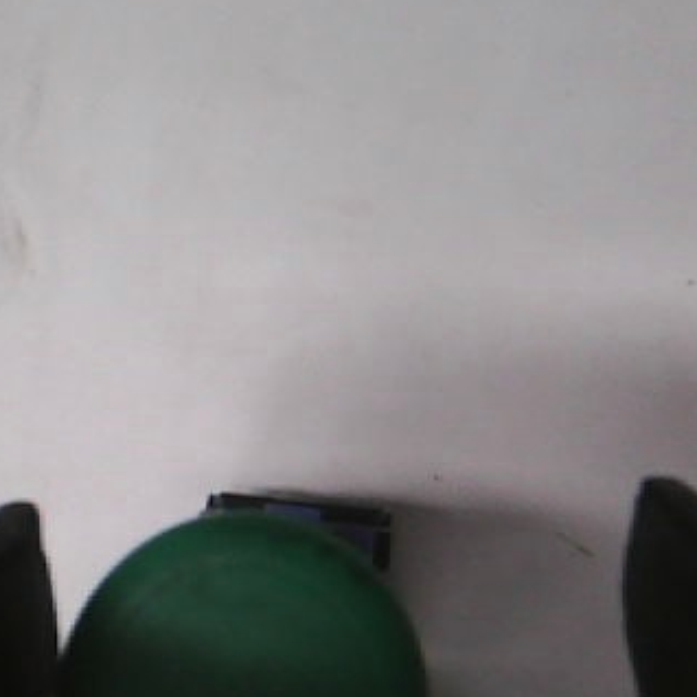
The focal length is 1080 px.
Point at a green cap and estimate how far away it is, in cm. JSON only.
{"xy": [242, 680], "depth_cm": 11.1}
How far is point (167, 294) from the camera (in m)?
0.196
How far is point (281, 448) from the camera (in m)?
0.191
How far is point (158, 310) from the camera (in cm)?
19.6
